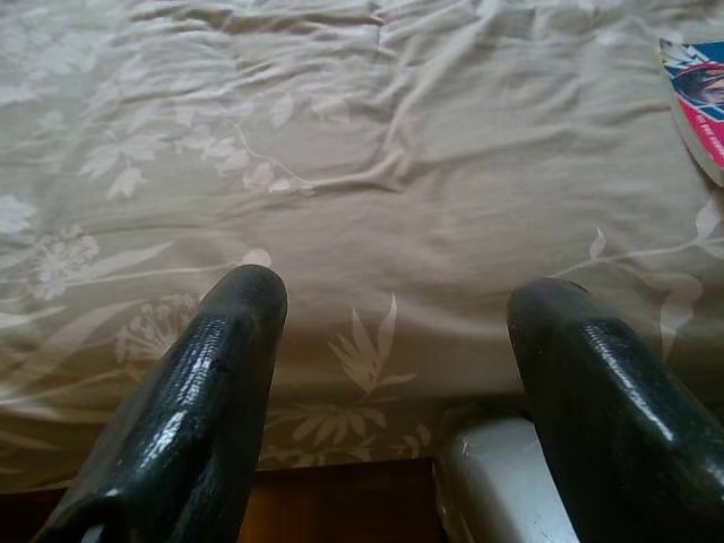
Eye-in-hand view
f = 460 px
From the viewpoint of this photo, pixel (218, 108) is 0.398 m away.
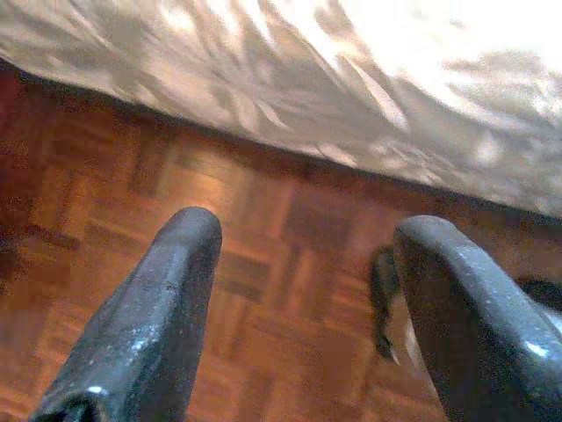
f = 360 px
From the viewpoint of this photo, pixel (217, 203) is 0.678 m away.
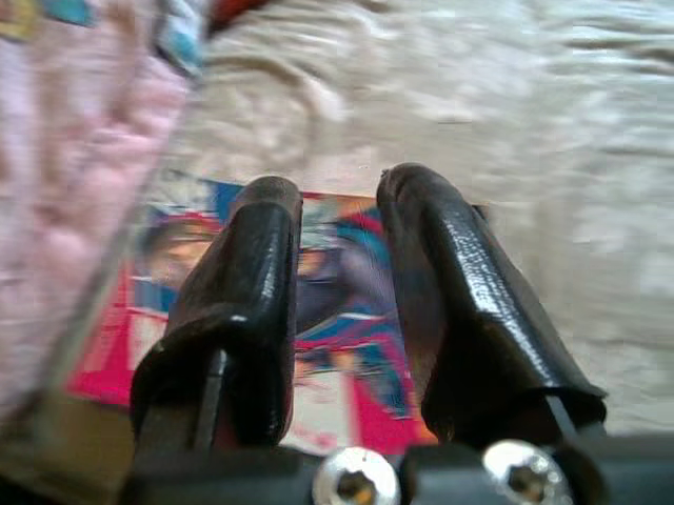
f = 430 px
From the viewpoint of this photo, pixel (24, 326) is 0.241 m away.
